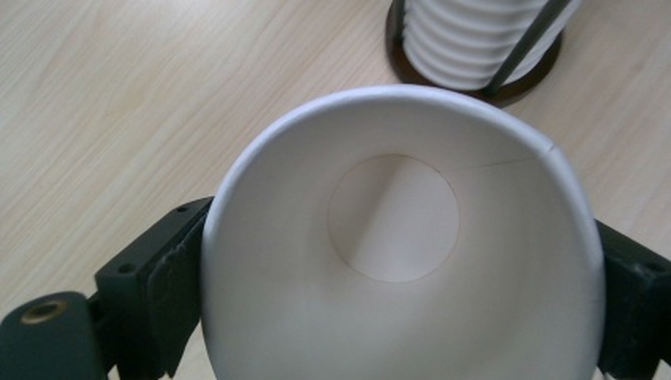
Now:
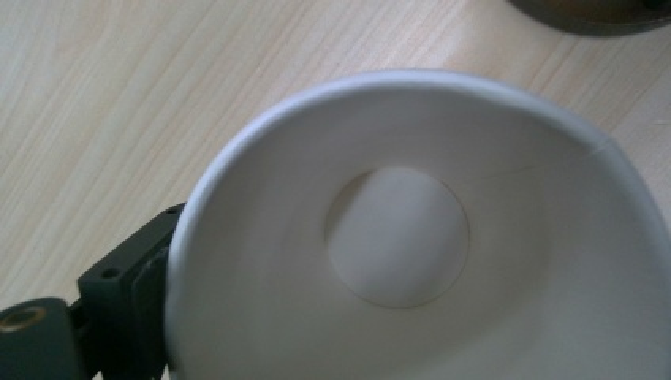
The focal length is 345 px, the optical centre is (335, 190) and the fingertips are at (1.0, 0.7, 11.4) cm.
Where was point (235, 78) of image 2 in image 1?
[230, 134]
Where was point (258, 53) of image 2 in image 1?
[248, 118]
